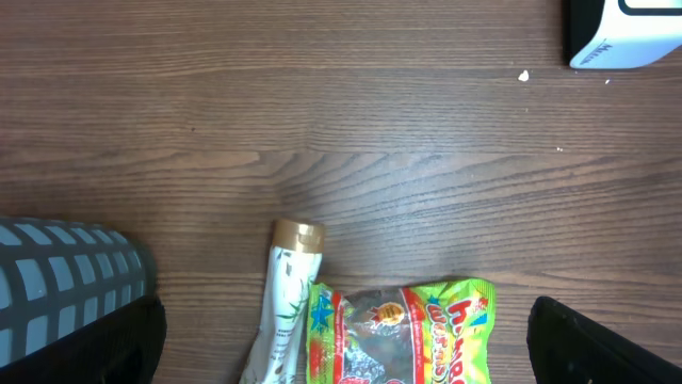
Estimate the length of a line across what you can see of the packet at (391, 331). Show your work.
Physical span ≈ 17.1 cm
Edges: (307, 331), (490, 331)
Span in pixels = 490 − 307 = 183 px
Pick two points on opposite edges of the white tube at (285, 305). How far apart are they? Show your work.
Physical span ≈ 3.8 cm
Edges: (264, 300), (305, 310)
Span in pixels = √((305 − 264)² + (310 − 300)²) = 42 px
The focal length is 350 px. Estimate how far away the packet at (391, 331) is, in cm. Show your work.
Depth = focal length × physical span / span in pixels = 350 × 17.1 / 183 = 32.7 cm
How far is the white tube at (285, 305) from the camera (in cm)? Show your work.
Depth = focal length × physical span / span in pixels = 350 × 3.8 / 42 = 31.7 cm
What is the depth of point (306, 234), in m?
0.305
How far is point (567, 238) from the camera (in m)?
0.354
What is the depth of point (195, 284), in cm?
34.6
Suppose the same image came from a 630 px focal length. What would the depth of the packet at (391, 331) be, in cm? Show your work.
Depth = focal length × physical span / span in pixels = 630 × 17.1 / 183 = 58.9 cm
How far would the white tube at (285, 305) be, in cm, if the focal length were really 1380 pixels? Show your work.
Depth = focal length × physical span / span in pixels = 1380 × 3.8 / 42 = 124.9 cm
